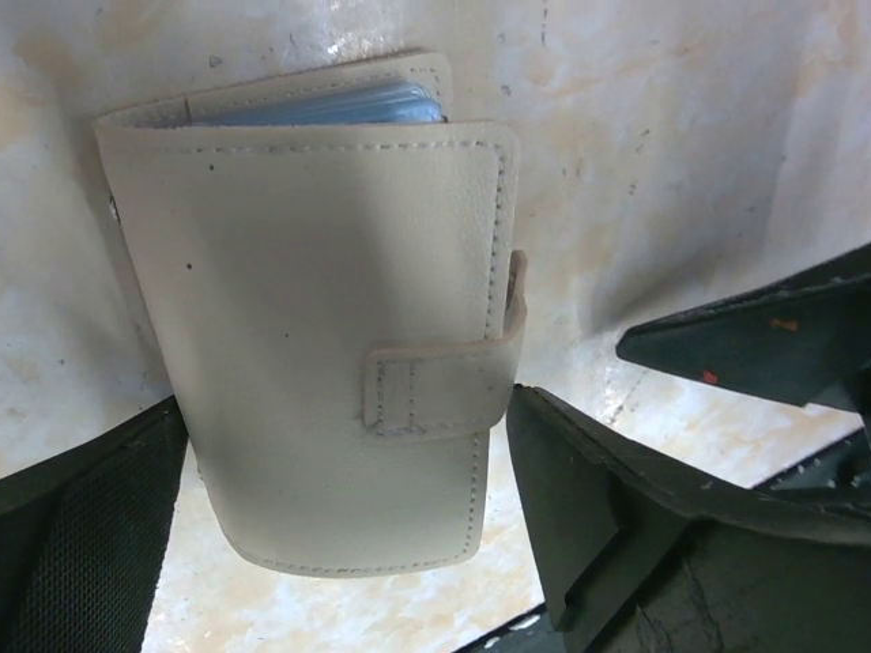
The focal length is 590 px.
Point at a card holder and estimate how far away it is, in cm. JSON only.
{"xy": [317, 234], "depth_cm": 10.2}
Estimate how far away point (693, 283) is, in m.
0.200
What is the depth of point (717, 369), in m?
0.182
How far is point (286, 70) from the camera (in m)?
0.124
